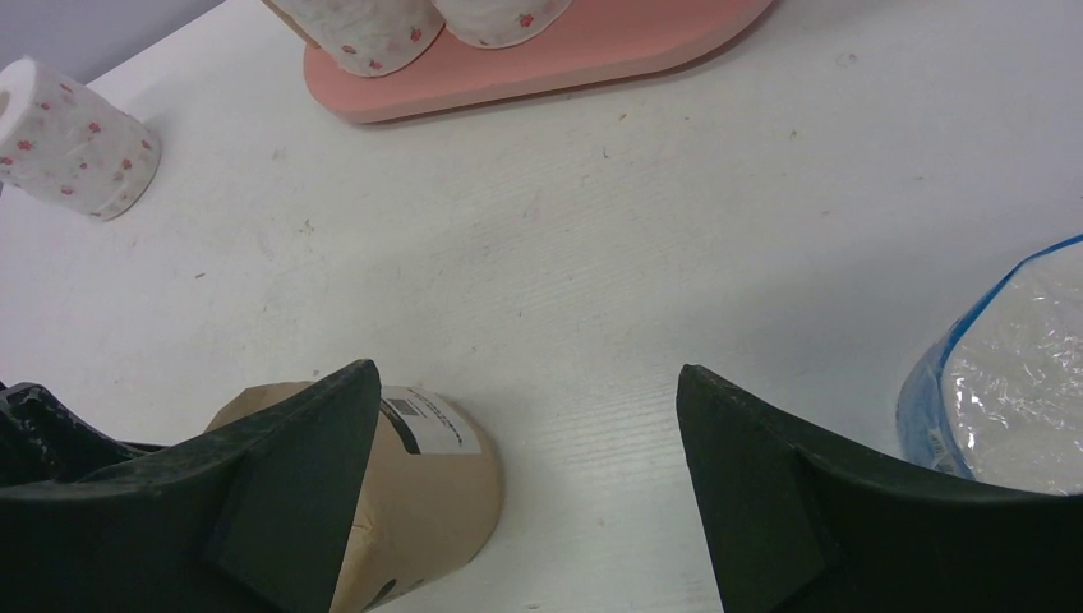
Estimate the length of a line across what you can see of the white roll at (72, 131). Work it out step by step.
Actual size ≈ 11.6 cm
Edge pixels: (39, 198), (92, 92)
Size in pixels = √((92 − 39)² + (198 − 92)²) = 119 px
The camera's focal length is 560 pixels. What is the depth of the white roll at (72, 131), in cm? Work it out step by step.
Depth = focal length × actual size ÷ size in pixels = 560 × 11.6 ÷ 119 = 54.6 cm
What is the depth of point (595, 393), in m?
0.31
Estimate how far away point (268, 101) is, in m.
0.53
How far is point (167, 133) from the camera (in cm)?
59.2
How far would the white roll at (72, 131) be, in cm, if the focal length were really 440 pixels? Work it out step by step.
Depth = focal length × actual size ÷ size in pixels = 440 × 11.6 ÷ 119 = 42.9 cm
